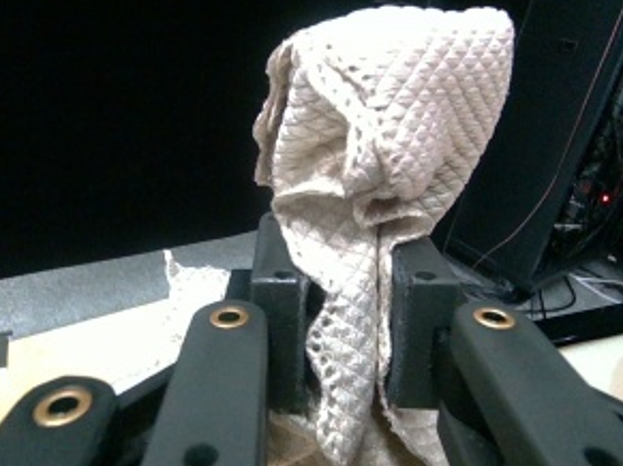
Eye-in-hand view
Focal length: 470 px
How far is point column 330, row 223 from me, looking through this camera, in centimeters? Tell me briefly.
The range from the camera to point column 330, row 223 is 8.9cm.
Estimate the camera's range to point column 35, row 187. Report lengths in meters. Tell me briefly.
Along the camera's viewing axis, point column 35, row 187 is 1.143m out.
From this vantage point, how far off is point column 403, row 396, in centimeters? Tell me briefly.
The distance between the lens and point column 403, row 396 is 8.4cm.
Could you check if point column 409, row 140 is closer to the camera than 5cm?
no
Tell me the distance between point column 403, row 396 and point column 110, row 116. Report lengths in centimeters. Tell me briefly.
Straight-line distance, point column 403, row 396 to point column 110, row 116: 123.6cm.
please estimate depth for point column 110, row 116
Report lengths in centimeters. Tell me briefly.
Point column 110, row 116 appears at a camera distance of 115.3cm.
